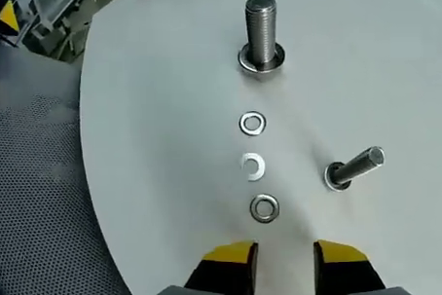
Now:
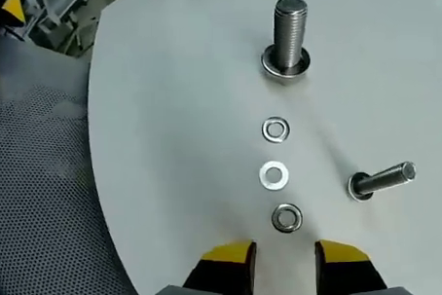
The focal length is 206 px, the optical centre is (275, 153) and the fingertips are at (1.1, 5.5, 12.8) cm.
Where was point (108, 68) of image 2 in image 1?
[99, 72]
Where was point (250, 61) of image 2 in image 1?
[229, 60]
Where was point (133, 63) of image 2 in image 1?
[122, 67]
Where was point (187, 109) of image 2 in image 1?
[171, 108]
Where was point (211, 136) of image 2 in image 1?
[193, 133]
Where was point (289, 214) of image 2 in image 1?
[266, 204]
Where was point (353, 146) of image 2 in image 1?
[331, 136]
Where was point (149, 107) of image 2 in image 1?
[136, 108]
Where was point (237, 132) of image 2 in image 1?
[216, 128]
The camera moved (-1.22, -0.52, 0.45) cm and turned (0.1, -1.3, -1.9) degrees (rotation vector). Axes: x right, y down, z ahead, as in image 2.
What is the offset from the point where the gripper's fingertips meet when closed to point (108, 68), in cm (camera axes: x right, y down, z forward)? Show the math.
In image 1: (99, 72)
Lens distortion: too large to triangulate
Estimated depth ≈ 16.4 cm
Right of the camera ≈ -19.4 cm
Down from the camera ≈ -9.8 cm
Offset = (right, down, depth) - fingertips = (-19.4, -9.8, 16.4) - (1.1, 5.5, 12.8) = (-20.5, -15.3, 3.6) cm
Between the fingers? no
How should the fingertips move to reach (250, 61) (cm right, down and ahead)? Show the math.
In image 1: (229, 60)
Lens distortion: too large to triangulate
Estimated depth ≈ 15.9 cm
Right of the camera ≈ -2.1 cm
Down from the camera ≈ -7.6 cm
Offset = (right, down, depth) - fingertips = (-2.1, -7.6, 15.9) - (1.1, 5.5, 12.8) = (-3.2, -13.1, 3.1) cm
Between the fingers? no
